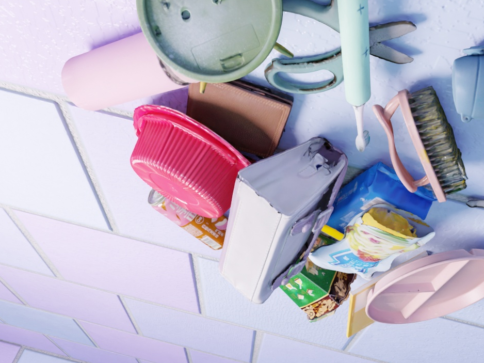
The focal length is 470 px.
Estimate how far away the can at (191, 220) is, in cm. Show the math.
Opposite edges: (147, 201), (225, 229)
Real size across the view ≈ 13.5 cm
Size in the image = √((225 - 147)² + (229 - 201)²) = 83 px
Distance from the camera = focal length · real size / size in the image = 470 · 13.5 / 83 = 76.4 cm
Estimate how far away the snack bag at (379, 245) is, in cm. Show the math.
Opposite edges: (309, 257), (434, 232)
Real size across the view ≈ 17.5 cm
Size in the image = √((434 - 309)² + (257 - 232)²) = 127 px
Distance from the camera = focal length · real size / size in the image = 470 · 17.5 / 127 = 64.8 cm
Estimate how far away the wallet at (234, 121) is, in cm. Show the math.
Opposite edges: (187, 96), (284, 129)
Real size across the view ≈ 12.3 cm
Size in the image = √((284 - 187)² + (129 - 96)²) = 102 px
Distance from the camera = focal length · real size / size in the image = 470 · 12.3 / 102 = 56.7 cm
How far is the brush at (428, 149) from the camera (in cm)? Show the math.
Opposite edges: (403, 89), (443, 202)
Real size across the view ≈ 13.1 cm
Size in the image = √((443 - 403)² + (202 - 89)²) = 120 px
Distance from the camera = focal length · real size / size in the image = 470 · 13.1 / 120 = 51.3 cm
